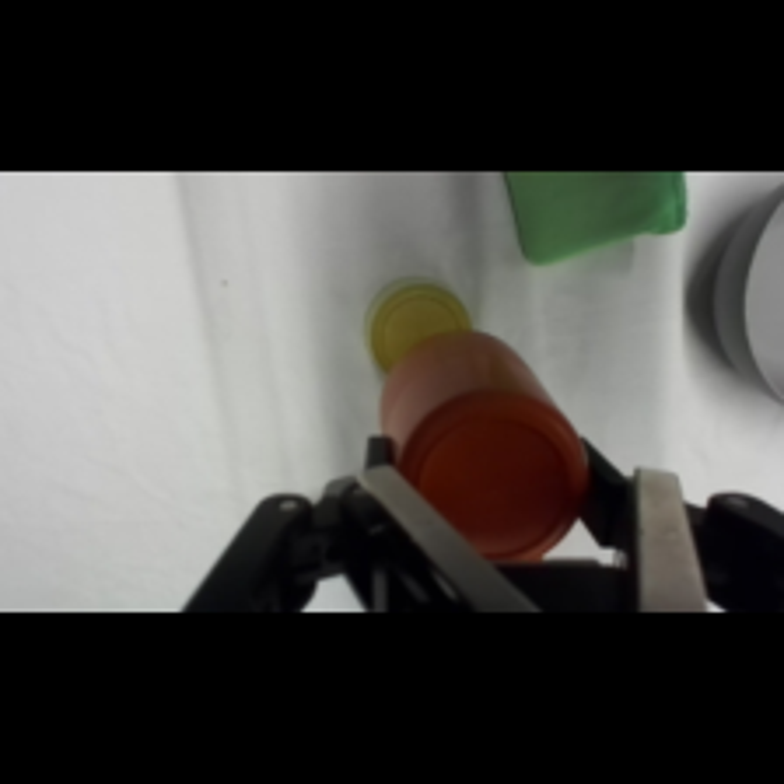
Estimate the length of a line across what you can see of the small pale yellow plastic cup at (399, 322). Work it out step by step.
Actual size ≈ 5.1 cm
Edges: (368, 338), (453, 296)
Size in the image = √((453 − 368)² + (338 − 296)²) = 95 px
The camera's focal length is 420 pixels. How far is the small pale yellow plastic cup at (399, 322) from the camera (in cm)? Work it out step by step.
Depth = focal length × actual size ÷ size in the image = 420 × 5.1 ÷ 95 = 22.5 cm
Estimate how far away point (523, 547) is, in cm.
13.3
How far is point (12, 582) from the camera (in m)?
0.357
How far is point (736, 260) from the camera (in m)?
0.260
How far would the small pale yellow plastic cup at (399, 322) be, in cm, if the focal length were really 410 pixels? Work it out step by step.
Depth = focal length × actual size ÷ size in the image = 410 × 5.1 ÷ 95 = 22.0 cm
